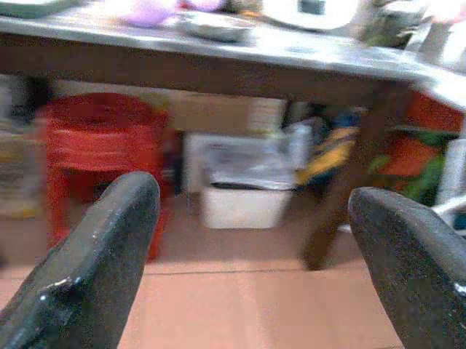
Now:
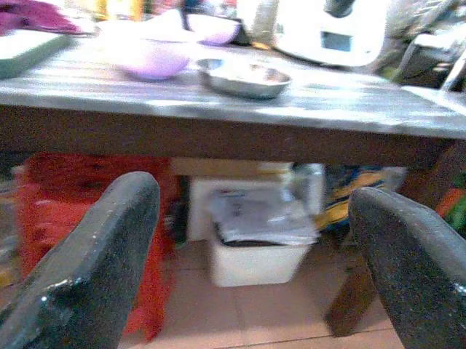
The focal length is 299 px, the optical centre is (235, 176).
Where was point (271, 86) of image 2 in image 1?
[233, 30]
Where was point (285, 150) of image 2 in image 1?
[245, 86]
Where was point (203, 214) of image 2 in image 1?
[198, 166]
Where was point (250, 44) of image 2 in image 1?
[239, 12]
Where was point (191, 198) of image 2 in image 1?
[186, 150]
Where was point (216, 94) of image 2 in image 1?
[193, 37]
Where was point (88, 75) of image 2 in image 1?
[95, 21]
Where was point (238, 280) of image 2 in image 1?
[226, 222]
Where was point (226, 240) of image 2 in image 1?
[213, 181]
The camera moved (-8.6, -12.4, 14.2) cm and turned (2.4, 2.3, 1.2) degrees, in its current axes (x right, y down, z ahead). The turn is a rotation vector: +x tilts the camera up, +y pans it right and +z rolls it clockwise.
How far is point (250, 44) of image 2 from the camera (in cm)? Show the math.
Match in image 1: (239, 12)
Lens distortion: small
With the camera's turn undone = (239, 12) rotated by (-2.4, -2.3, -1.2) degrees = (224, 28)
Parallax in x = 224 − 250 = -26 px
Pixels from centre = 224 − 235 = -11 px
Depth = (focal length × move right − pixels from centre × move ahead) / parallax = (299 × (-8.6) − (-11) × 14.2) / (-26) = (-2571.4 − (-156.2)) / (-26) = -2415.2 / (-26) = 92.9 cm
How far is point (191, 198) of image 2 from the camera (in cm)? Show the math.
Match in image 1: (186, 150)
Lens distortion: small
With the camera's turn undone = (186, 150) rotated by (-2.4, -2.3, -1.2) degrees = (173, 164)
Parallax in y = 164 − 198 = -34 px
Pixels from centre = 164 − 176 = -12 px
Depth = (focal length × move down − pixels from centre × move ahead) / parallax = (299 × (-12.4) − (-12) × 14.2) / (-34) = (-3707.6 − (-170.4)) / (-34) = -3537.2 / (-34) = 104.0 cm
